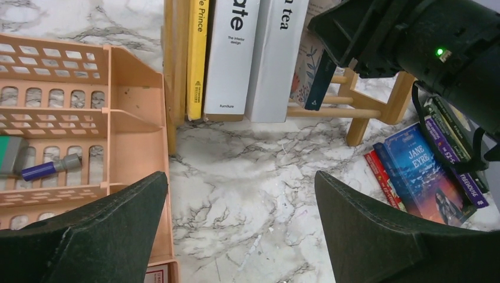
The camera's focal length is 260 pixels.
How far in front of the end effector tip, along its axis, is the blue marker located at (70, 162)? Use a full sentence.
Along where the gripper points, the separation between its tips and the blue marker located at (70, 162) is 9.8 cm.
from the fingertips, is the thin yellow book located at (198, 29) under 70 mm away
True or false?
false
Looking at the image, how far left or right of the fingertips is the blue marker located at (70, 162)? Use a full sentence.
The side-to-side move that centers the gripper on the blue marker located at (70, 162) is 20.9 cm left.
